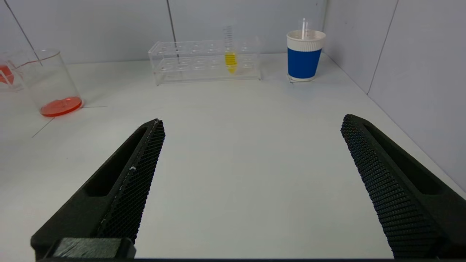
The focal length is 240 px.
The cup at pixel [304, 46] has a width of 63 mm.
